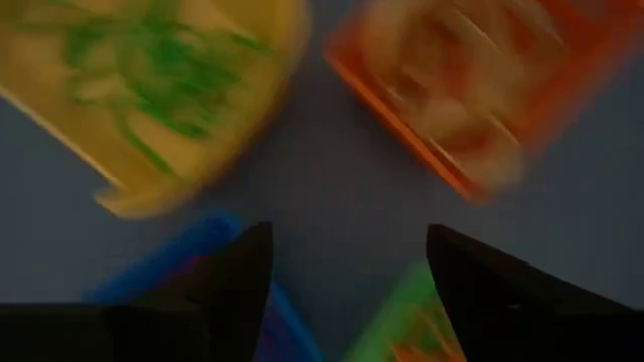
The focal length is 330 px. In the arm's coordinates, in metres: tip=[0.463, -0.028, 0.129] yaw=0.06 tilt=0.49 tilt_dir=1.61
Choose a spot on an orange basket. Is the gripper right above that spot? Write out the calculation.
Orange basket: pixel (600, 35)
Going straight down, the gripper lands at: (337, 234)
Offset right in the picture ≈ 0.163 m
Offset up in the picture ≈ 0.121 m
Picture right, in the arm's axes = (cos(yaw), sin(yaw)) = (cos(0.06), sin(0.06)) = (0.998, 0.060)
Picture up, in the arm's axes = (-sin(yaw), cos(yaw)) = (-0.060, 0.998)
Move = offset right · picture right + offset up · picture up = 0.163 · (0.998, 0.060) + 0.121 · (-0.060, 0.998) = (0.155, 0.131) m
Goal = tip + move = (0.463, -0.028) + (0.155, 0.131) = (0.618, 0.103) m
Length of the move = √(0.155² + 0.131²) = 0.203 m
Lined up (within 0.02 m)? 0.203 ≥ 0.02, so no
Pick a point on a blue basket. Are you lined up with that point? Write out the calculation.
Blue basket: pixel (287, 345)
Going straight down, the gripper lands at: (337, 234)
Offset right in the picture ≈ -0.034 m
Offset up in the picture ≈ -0.073 m
Picture right, in the arm's axes = (cos(yaw), sin(yaw)) = (cos(0.06), sin(0.06)) = (0.998, 0.060)
Picture up, in the arm's axes = (-sin(yaw), cos(yaw)) = (-0.060, 0.998)
Move = offset right · picture right + offset up · picture up = -0.034 · (0.998, 0.060) + (-0.073) · (-0.060, 0.998) = (-0.030, -0.075) m
Goal = tip + move = (0.463, -0.028) + (-0.030, -0.075) = (0.433, -0.103) m
Length of the move = √((-0.030)² + (-0.075)²) = 0.081 m
Lined up (within 0.02 m)? 0.081 ≥ 0.02, so no
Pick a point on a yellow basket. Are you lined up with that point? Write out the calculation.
Yellow basket: pixel (148, 191)
Going straight down, the gripper lands at: (337, 234)
Offset right in the picture ≈ -0.114 m
Offset up in the picture ≈ 0.026 m
Picture right, in the arm's axes = (cos(yaw), sin(yaw)) = (cos(0.06), sin(0.06)) = (0.998, 0.060)
Picture up, in the arm's axes = (-sin(yaw), cos(yaw)) = (-0.060, 0.998)
Move = offset right · picture right + offset up · picture up = -0.114 · (0.998, 0.060) + 0.026 · (-0.060, 0.998) = (-0.115, 0.019) m
Goal = tip + move = (0.463, -0.028) + (-0.115, 0.019) = (0.348, -0.009) m
Length of the move = √((-0.115)² + 0.019²) = 0.117 m
Lined up (within 0.02 m)? 0.117 ≥ 0.02, so no
